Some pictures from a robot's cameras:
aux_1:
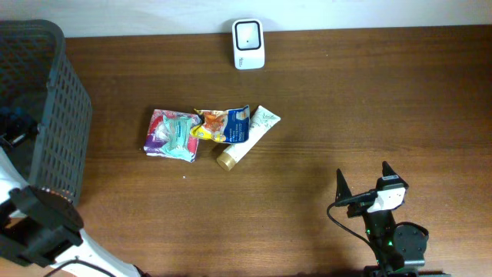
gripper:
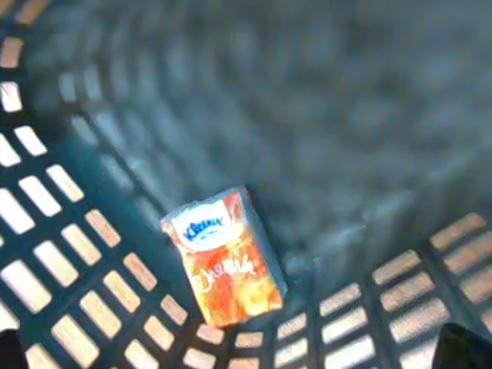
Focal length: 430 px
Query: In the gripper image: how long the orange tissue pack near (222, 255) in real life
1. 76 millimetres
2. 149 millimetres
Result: 1. 76 millimetres
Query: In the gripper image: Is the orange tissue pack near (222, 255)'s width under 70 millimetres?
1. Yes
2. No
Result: 1. Yes
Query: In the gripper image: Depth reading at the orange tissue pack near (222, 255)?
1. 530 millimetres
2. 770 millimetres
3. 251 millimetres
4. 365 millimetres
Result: 3. 251 millimetres
